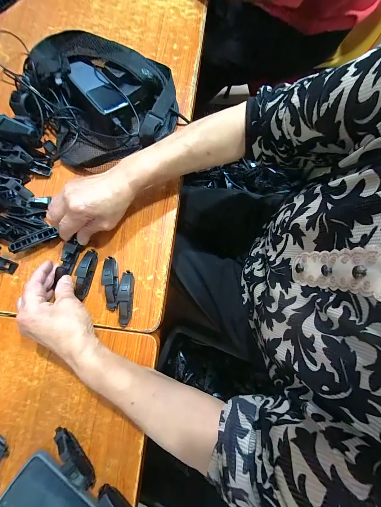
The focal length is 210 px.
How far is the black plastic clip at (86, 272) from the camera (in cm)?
33.1
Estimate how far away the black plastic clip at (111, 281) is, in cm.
32.7
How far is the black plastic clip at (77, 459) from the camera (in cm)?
28.2
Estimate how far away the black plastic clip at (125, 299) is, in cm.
32.0
